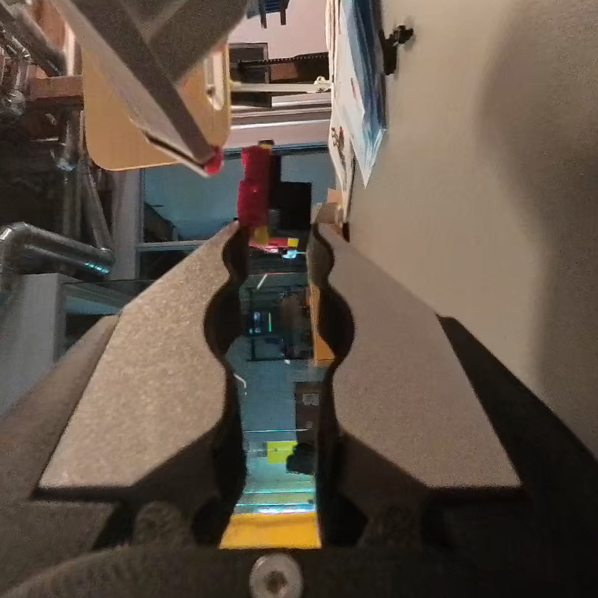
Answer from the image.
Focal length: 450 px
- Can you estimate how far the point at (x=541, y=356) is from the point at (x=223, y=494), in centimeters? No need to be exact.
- 7 centimeters
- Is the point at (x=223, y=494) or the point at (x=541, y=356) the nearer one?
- the point at (x=223, y=494)
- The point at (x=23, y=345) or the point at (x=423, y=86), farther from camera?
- the point at (x=23, y=345)
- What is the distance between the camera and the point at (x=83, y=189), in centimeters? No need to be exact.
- 376 centimeters
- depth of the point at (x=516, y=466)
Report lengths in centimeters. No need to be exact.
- 7 centimeters
